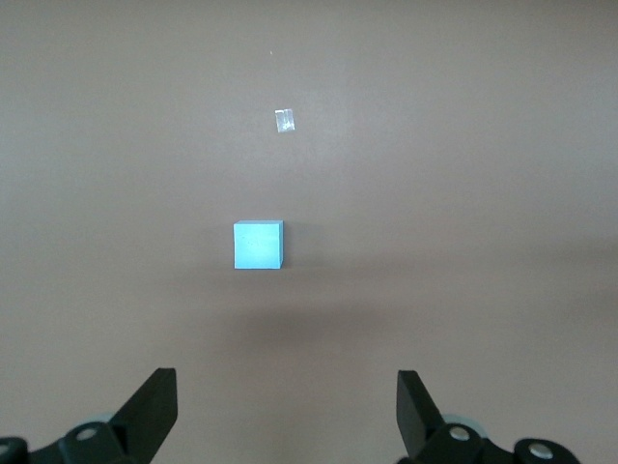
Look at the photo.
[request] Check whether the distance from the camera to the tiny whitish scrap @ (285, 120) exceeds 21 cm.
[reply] Yes
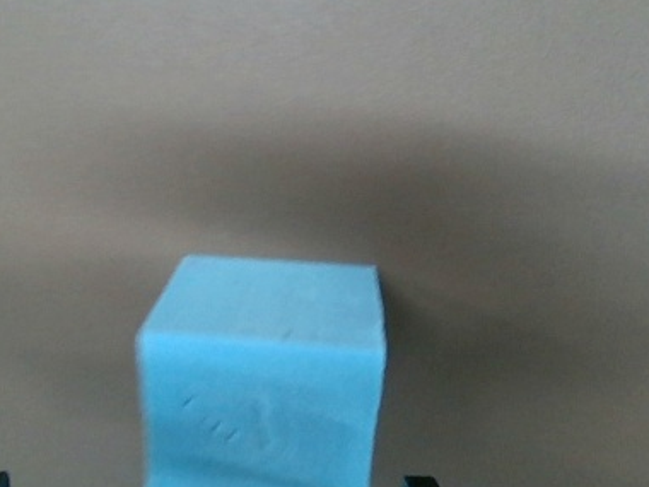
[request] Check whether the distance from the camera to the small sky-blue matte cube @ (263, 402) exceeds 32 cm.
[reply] No
